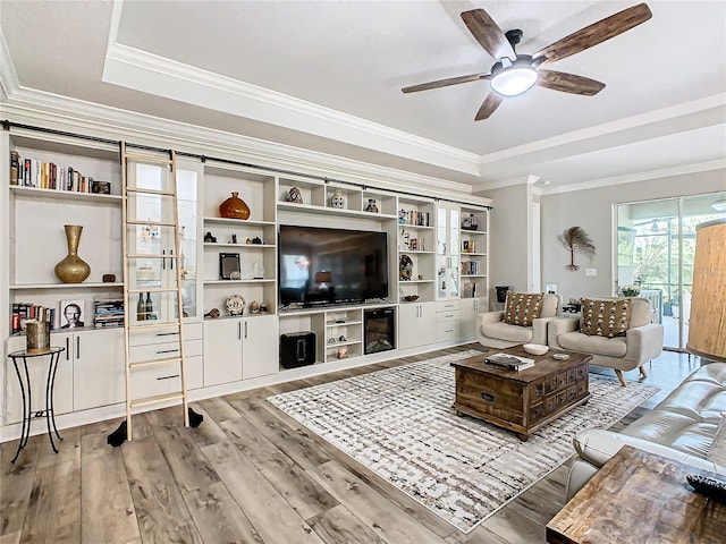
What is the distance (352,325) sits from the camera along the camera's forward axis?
16.2 ft

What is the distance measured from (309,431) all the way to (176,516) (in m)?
1.11

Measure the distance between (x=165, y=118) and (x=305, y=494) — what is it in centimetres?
326

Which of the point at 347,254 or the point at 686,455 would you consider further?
the point at 347,254

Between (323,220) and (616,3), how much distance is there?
136 inches

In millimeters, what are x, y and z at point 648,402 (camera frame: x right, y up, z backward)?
(2584, -1187, -3439)

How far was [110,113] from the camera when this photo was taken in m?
3.19

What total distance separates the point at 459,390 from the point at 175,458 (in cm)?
215

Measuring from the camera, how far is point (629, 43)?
111 inches

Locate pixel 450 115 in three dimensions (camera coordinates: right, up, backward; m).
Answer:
(0.94, 1.68, -4.05)

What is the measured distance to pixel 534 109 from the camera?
3949 millimetres

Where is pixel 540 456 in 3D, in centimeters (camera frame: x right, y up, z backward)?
(117, -121, -250)

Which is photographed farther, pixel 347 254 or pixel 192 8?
pixel 347 254

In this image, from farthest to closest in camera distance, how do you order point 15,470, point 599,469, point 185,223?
point 185,223 > point 15,470 > point 599,469

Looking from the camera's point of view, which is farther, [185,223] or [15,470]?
[185,223]

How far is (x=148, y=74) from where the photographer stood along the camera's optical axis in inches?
116

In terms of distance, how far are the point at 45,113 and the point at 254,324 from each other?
8.05 feet

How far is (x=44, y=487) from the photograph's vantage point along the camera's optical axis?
7.20 ft

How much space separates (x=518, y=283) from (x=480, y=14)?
4.67 metres

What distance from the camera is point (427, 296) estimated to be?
18.9 ft

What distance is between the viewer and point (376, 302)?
5.18 meters

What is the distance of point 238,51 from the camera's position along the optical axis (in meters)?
2.86

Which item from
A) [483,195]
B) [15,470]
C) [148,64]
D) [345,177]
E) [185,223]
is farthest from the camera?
[483,195]
